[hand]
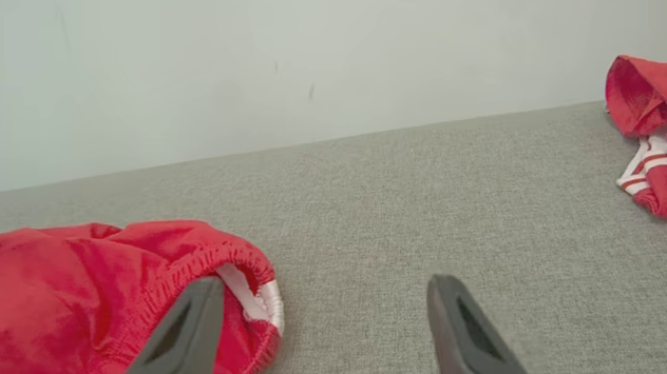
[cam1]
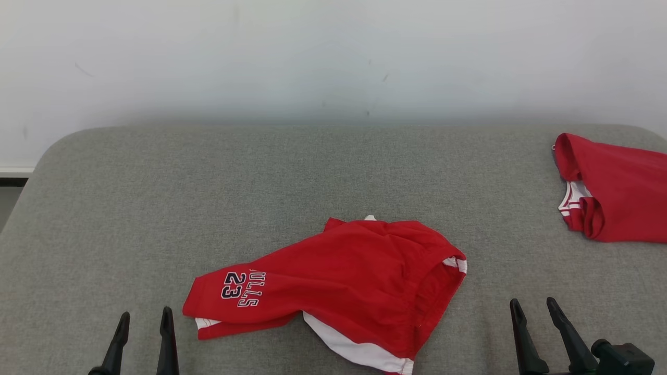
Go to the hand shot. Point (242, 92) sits 25.0 inches from the camera.
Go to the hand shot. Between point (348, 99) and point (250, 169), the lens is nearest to point (250, 169).
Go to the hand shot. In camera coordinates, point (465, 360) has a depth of 3.3 inches.
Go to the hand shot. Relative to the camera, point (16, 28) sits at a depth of 25.4 inches.
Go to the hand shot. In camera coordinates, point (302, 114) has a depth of 25.0 inches.
